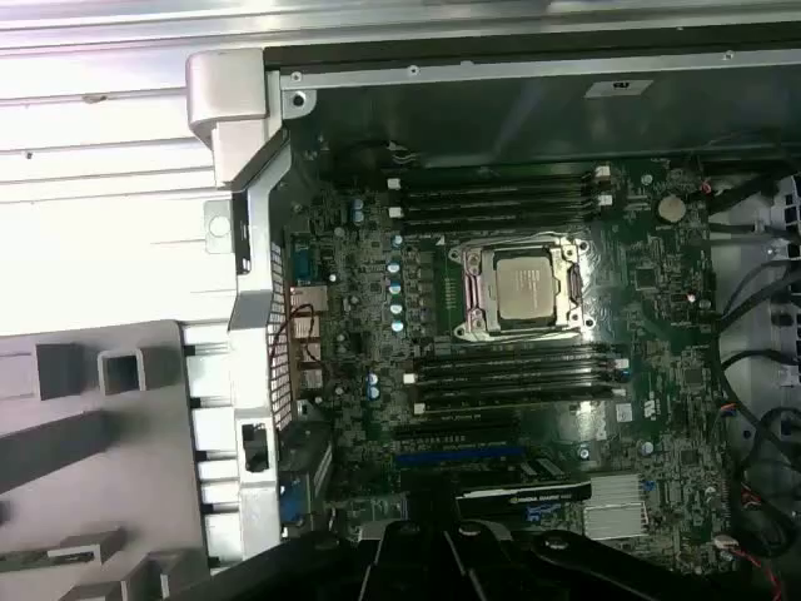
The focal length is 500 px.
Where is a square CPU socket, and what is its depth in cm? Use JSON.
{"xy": [523, 278], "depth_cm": 35.2}
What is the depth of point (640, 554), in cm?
35.5
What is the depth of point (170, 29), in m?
0.377
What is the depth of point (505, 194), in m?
0.359
